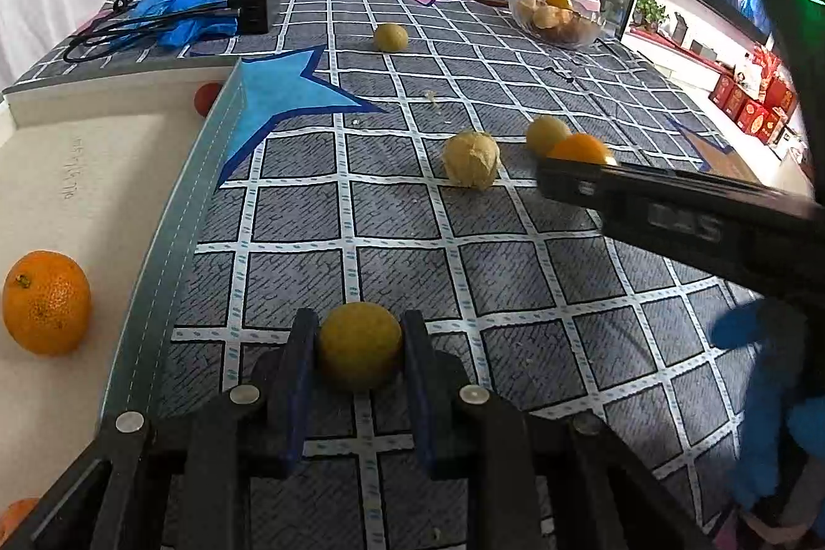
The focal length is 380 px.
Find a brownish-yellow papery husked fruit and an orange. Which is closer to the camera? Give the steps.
Brownish-yellow papery husked fruit: pixel (468, 154), depth: about 16.8 cm
Orange: pixel (47, 292), depth: about 9.4 cm
Compare the depths: 9.4 < 16.8
Closer: orange
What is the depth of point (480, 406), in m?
0.071
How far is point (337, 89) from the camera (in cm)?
23.7
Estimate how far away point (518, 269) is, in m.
0.151
